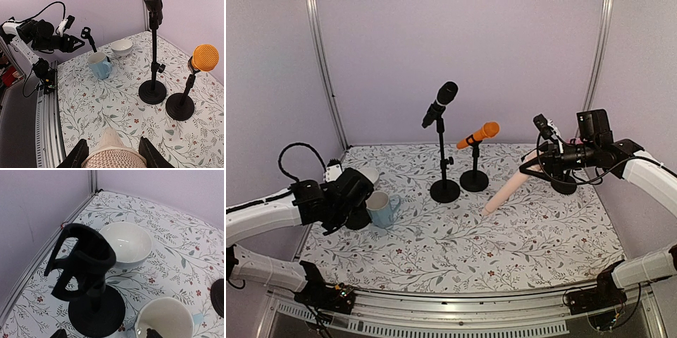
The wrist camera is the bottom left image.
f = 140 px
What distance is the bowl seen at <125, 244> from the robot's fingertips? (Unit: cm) 25.6
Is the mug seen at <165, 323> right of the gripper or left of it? right
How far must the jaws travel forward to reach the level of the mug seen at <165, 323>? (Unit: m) 0.058
